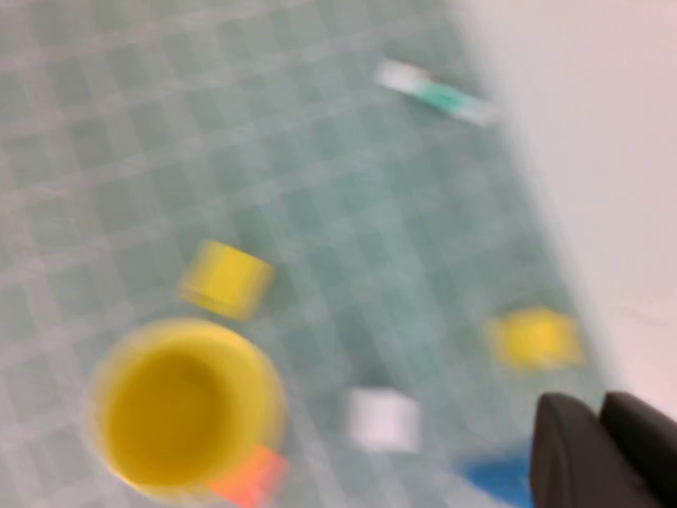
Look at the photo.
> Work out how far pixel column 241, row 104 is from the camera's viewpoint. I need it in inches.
19.1 in
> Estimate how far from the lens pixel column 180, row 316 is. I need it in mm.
433 mm
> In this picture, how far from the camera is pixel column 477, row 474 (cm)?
45.9 cm
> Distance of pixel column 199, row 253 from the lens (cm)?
44.8 cm
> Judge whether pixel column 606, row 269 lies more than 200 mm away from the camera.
Yes
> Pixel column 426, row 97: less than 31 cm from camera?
No
